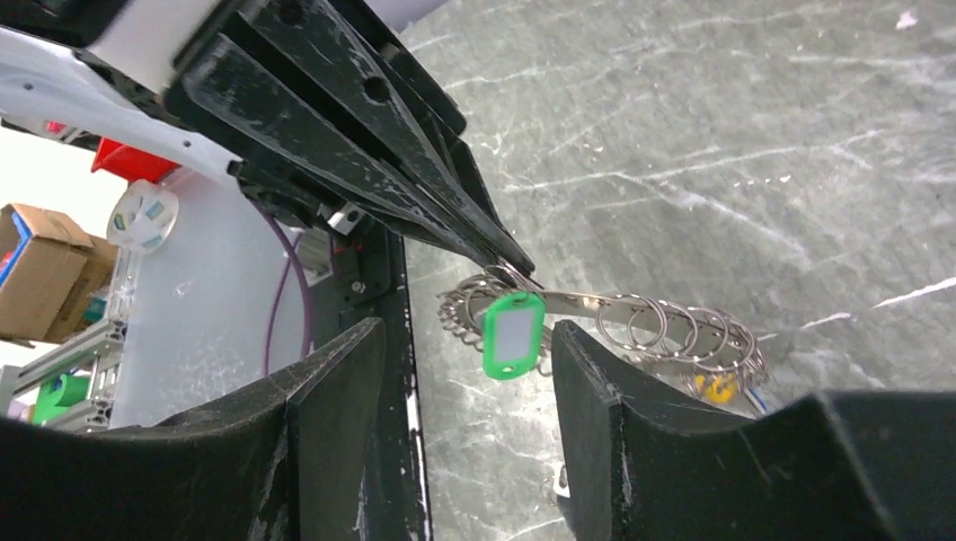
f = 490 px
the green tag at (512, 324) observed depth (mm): 176
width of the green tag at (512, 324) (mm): 21
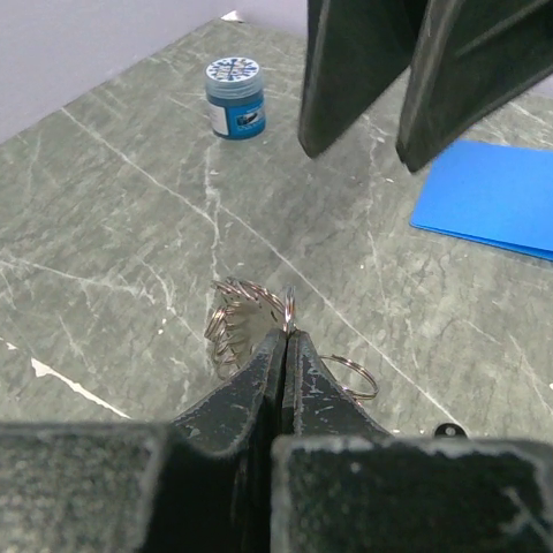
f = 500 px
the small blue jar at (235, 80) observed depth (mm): 531
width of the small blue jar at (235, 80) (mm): 61
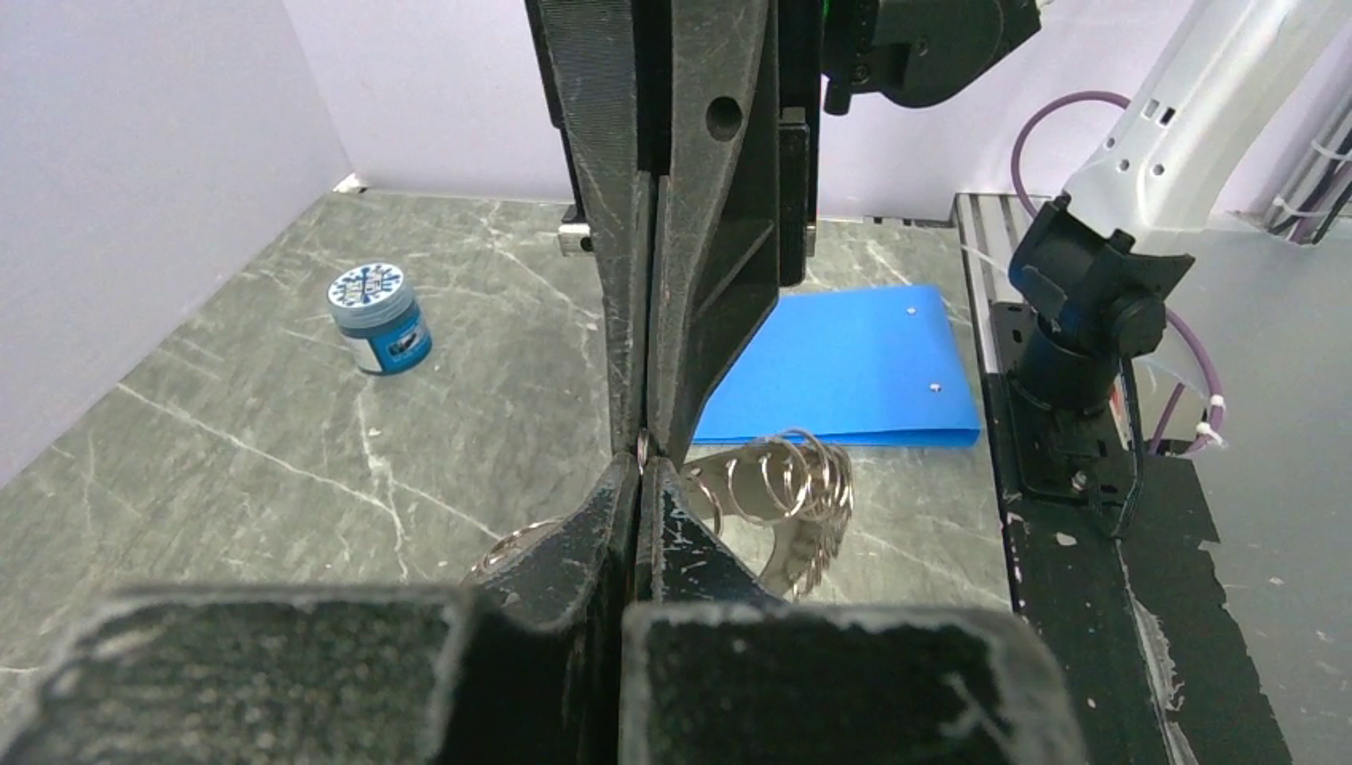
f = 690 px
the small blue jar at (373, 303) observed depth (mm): 526
